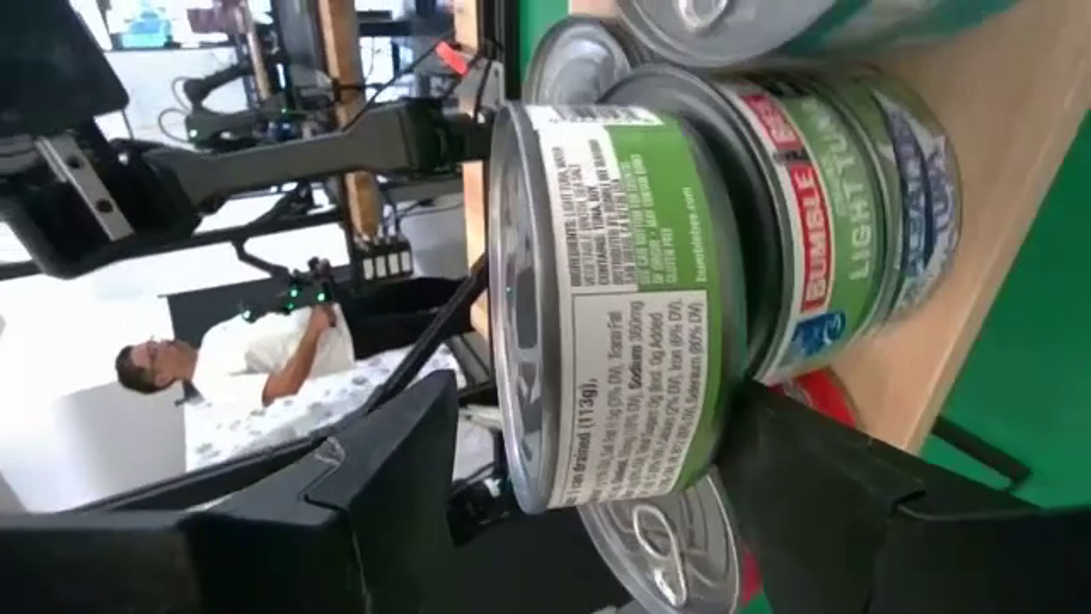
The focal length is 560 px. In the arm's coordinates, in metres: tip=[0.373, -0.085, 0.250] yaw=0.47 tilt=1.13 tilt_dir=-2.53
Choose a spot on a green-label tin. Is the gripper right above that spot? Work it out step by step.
Green-label tin: at (621, 307)
Going straight down, the gripper lands at: (832, 329)
Error right in the image ~ 0.008 m, after correcting for the viewing angle (in raw pixels, the point is left of the landing spot)
Error up in the image ~ 0.025 m
Image right, in the arm's axes = (cos(yaw), sin(yaw)) = (cos(0.47), sin(0.47)) = (0.892, 0.453)
Image up, in the arm's axes = (-sin(yaw), cos(yaw)) = (-0.453, 0.892)
Move = error right * image right + error up * image up = 0.008 * (0.892, 0.453) + 0.025 * (-0.453, 0.892) = (-0.004, 0.026) m
New position = tip + move = (0.373, -0.085) + (-0.004, 0.026) = (0.369, -0.059) m
Length of the move = sqrt((-0.004)**2 + 0.026**2) = 0.026 m
Lined up (within 0.02 m)? 0.026 >= 0.02, so no
